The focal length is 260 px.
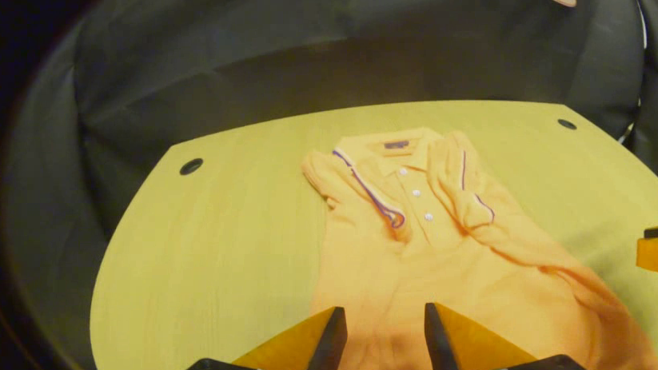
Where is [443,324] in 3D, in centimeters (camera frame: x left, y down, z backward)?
(-5.4, 8.1, -10.2)

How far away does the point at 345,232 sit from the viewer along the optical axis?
0.913 feet

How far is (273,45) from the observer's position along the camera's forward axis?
47.6 cm

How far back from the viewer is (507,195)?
0.901ft

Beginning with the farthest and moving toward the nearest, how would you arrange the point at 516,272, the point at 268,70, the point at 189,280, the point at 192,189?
1. the point at 268,70
2. the point at 192,189
3. the point at 189,280
4. the point at 516,272

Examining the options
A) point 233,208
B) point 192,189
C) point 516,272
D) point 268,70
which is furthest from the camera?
point 268,70

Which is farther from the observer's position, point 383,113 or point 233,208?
point 383,113

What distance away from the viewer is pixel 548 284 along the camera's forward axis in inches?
6.74

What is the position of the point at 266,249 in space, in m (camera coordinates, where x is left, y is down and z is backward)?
(0.077, 0.085, -0.290)

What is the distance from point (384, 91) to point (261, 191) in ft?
1.24

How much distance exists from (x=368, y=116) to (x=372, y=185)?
272 millimetres

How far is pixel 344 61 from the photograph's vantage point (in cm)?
50.1

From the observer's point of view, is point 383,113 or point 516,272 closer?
point 516,272

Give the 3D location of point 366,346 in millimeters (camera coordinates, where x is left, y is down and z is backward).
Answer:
(-24, 155, -175)

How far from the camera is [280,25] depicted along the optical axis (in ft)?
1.47

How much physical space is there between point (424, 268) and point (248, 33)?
0.60 m

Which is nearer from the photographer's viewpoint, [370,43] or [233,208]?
[233,208]

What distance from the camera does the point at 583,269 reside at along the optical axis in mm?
157

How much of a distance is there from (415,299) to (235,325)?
184mm

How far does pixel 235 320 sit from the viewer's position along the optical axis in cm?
21.6

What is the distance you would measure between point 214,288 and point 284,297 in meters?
0.09

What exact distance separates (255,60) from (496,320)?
0.65m

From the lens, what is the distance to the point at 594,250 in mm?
179
